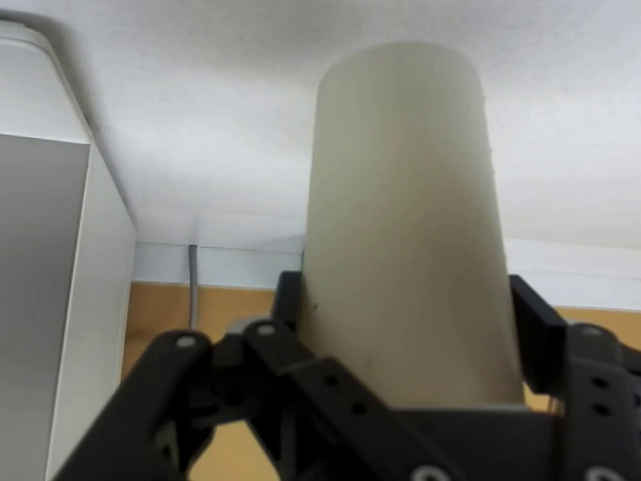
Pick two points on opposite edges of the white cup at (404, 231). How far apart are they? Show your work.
Actual span ≈ 6.1 cm
Edges: (305, 245), (498, 218)
Span in the image = √((498 − 305)² + (245 − 218)²) = 195 px
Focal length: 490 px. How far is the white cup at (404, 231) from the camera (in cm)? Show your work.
Depth = focal length × actual span ÷ span in the image = 490 × 6.1 ÷ 195 = 15.3 cm
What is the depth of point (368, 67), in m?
0.166
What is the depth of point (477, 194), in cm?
15.0
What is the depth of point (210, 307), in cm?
64.5
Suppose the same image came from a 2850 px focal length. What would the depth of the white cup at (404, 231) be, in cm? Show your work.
Depth = focal length × actual span ÷ span in the image = 2850 × 6.1 ÷ 195 = 89.2 cm
